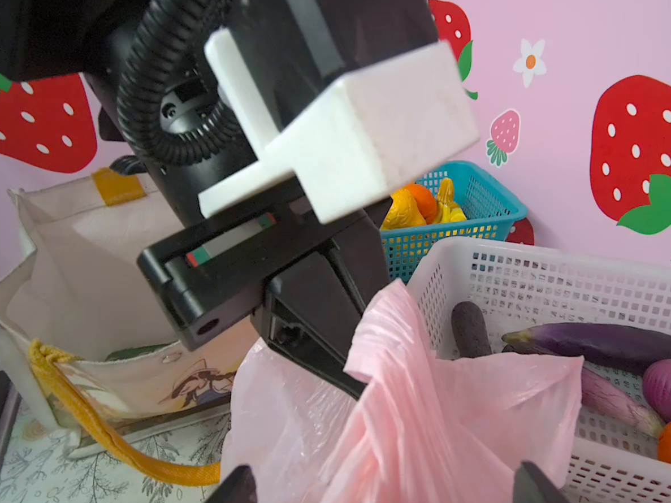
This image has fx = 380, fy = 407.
Operator: Looking at this photo, what's the depth of the spot at x=429, y=220? (Unit: mm) No need to be exact.
Robot: 642mm
Operator: how far is the spot at x=378, y=88 from the spot at x=317, y=30 in real life
(Unit: mm) No need to be exact.
Robot: 12mm
Operator: Which of the spot at x=3, y=58 and the spot at x=600, y=149 is the camera farther from?
Robot: The spot at x=600, y=149
Operator: How far is the spot at x=510, y=194 from the spot at x=3, y=58? (Unit: mm) No need to be exact.
Robot: 592mm
Operator: Report the depth value at the spot at x=510, y=194. (Unit: mm) No need to be exact.
Robot: 590mm
Operator: Need the closer of the spot at x=7, y=306 and the spot at x=378, y=88 to the camera.
Robot: The spot at x=378, y=88
Operator: I want to know how far the spot at x=317, y=30 is from the camera. (Unit: mm) No need to be exact.
Robot: 59mm
